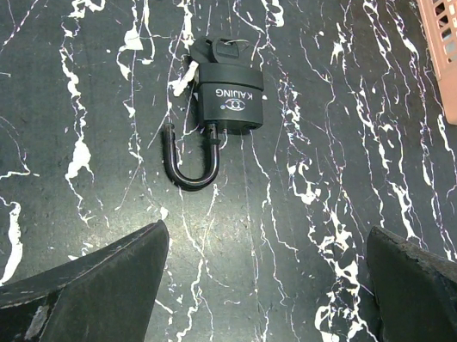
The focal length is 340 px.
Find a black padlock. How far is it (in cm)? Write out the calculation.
Position in the image: (230, 88)
Edges: (229, 130), (231, 64)
Span in the image = sqrt((231 - 229)**2 + (130 - 64)**2) = 66 px
Actual span ~ 5.3 cm
Depth = focal length * actual span / span in the image = 340 * 5.3 / 66 = 27.3 cm
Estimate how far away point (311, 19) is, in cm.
37.8
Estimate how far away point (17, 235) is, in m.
0.205
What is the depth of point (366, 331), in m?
0.312
